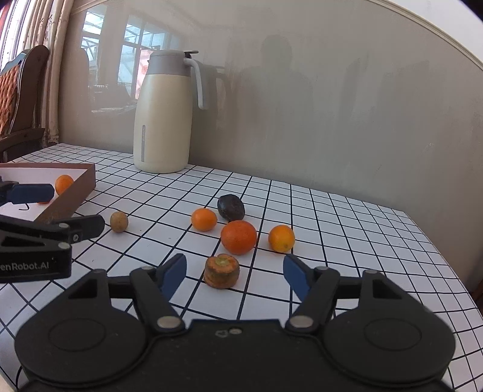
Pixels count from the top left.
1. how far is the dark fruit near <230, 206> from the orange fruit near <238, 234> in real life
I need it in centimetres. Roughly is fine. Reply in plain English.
The estimated distance from the dark fruit near <230, 206> to the orange fruit near <238, 234> is 8cm.
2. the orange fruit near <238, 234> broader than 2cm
yes
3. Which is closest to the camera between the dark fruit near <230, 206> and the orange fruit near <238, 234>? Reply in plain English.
In this photo, of the dark fruit near <230, 206> and the orange fruit near <238, 234>, the one closer to the camera is the orange fruit.
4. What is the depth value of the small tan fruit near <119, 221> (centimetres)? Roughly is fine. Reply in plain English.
The depth at the small tan fruit near <119, 221> is 26cm.
